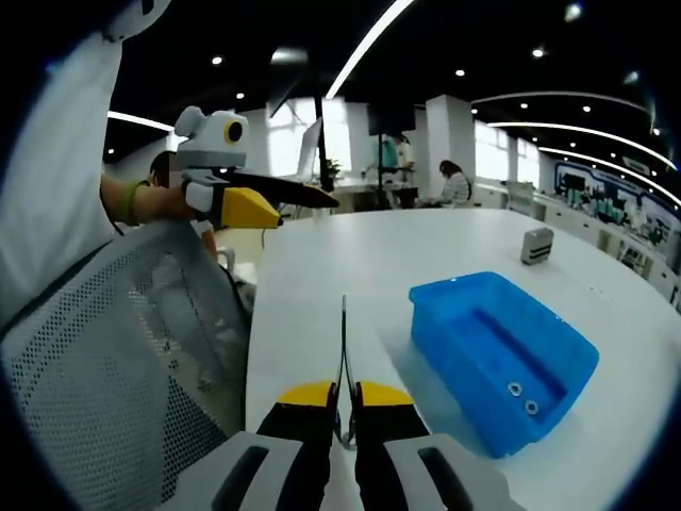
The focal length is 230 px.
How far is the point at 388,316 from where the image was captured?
24.7cm

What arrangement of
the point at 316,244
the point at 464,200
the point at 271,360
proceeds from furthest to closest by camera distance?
the point at 464,200 → the point at 316,244 → the point at 271,360

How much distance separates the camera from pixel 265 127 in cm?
347.6

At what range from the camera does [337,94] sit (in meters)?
3.466

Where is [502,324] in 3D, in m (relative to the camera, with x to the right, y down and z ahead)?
(0.174, 0.056, 0.196)

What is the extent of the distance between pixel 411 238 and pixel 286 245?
0.280 metres

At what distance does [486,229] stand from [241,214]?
2.181 ft

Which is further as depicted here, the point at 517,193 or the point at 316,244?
the point at 517,193

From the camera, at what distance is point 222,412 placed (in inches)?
5.41

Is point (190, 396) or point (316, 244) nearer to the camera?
point (190, 396)

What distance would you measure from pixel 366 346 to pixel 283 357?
80 mm

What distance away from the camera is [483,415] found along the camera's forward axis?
0.346ft

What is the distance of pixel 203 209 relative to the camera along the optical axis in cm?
15.1

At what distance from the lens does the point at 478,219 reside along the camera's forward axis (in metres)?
0.676

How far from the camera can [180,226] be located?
7.93 inches

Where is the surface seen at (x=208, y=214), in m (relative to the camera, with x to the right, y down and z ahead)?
(-0.110, -0.048, 0.155)

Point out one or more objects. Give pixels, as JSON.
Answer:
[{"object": "tweezers", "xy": [343, 352]}]

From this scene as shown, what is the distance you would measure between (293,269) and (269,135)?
4.347m
